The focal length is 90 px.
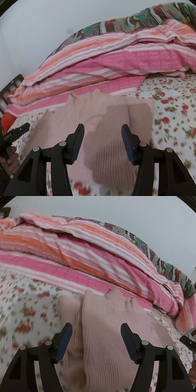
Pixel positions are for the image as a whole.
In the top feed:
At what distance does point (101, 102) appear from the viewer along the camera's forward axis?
0.280m

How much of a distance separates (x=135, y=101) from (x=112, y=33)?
31.3 cm

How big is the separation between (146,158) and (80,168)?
140 millimetres

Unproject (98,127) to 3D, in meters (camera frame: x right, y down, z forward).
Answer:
(0.002, 0.066, 0.206)

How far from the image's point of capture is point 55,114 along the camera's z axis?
1.073ft

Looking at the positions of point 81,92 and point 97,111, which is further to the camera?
point 81,92

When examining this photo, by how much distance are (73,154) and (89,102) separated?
0.239m

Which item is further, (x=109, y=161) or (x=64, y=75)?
(x=64, y=75)

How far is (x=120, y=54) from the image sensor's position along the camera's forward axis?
10.73 inches

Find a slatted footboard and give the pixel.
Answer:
(0,98)

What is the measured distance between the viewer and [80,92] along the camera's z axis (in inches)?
15.25

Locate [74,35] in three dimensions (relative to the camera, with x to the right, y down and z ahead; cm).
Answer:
(-13.8, -35.8, 42.7)

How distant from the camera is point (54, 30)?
0.504m

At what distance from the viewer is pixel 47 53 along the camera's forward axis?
0.652m

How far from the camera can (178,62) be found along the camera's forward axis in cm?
20.8

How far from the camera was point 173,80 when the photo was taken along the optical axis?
247 mm

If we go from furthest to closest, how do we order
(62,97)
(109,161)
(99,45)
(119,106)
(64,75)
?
(62,97) > (64,75) > (99,45) > (119,106) > (109,161)

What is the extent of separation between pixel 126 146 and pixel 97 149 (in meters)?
0.091
